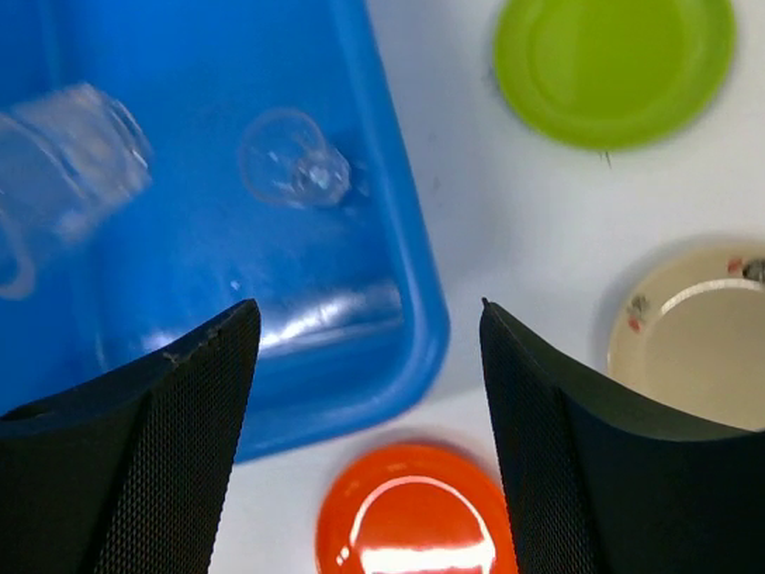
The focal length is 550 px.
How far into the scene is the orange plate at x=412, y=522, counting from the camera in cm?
Approx. 38.8 cm

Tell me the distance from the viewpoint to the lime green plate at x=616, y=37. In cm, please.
Approx. 37.3 cm

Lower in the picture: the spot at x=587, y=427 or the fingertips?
The spot at x=587, y=427

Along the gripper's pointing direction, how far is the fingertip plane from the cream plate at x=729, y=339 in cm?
Approx. 9.4 cm

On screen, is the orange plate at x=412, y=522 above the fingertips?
No

